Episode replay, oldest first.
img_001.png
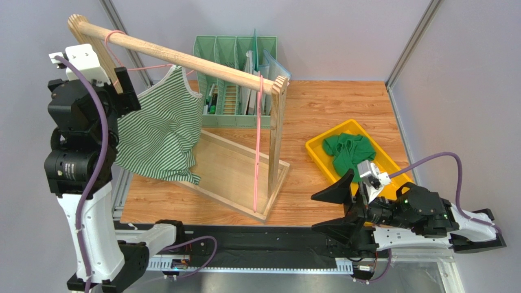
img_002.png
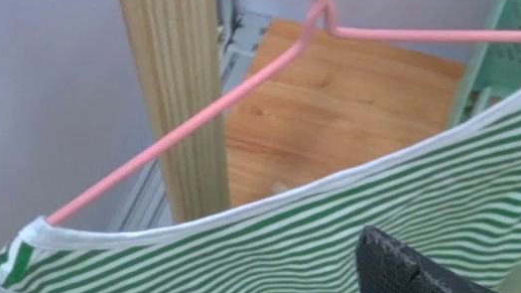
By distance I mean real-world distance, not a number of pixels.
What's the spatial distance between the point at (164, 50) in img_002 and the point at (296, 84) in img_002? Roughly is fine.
Around 50 cm
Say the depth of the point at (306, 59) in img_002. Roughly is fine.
Around 83 cm
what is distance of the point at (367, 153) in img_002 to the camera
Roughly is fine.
Around 75 cm
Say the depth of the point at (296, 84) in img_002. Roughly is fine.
Around 80 cm
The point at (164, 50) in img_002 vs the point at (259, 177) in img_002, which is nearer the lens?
The point at (164, 50) in img_002
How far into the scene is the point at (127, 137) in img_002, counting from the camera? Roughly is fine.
Around 71 cm
